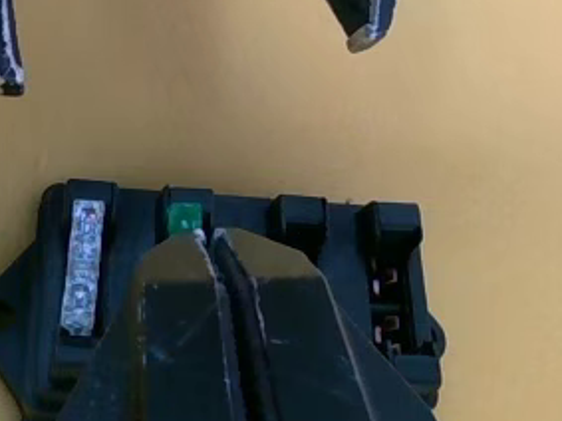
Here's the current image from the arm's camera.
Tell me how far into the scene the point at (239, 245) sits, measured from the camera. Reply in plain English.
The point at (239, 245) sits about 86 mm away.
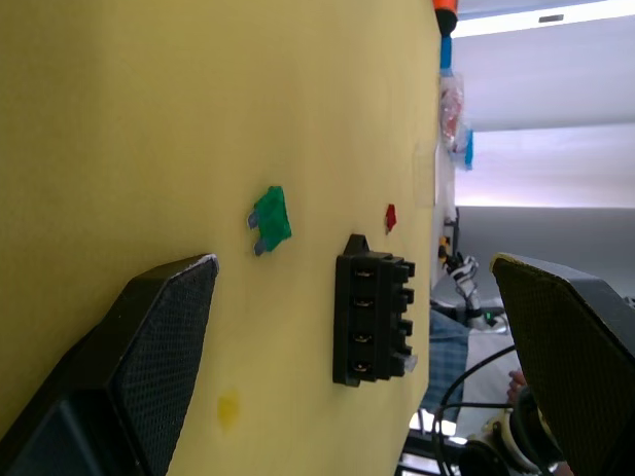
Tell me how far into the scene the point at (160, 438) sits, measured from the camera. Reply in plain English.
The point at (160, 438) sits about 66 mm away.
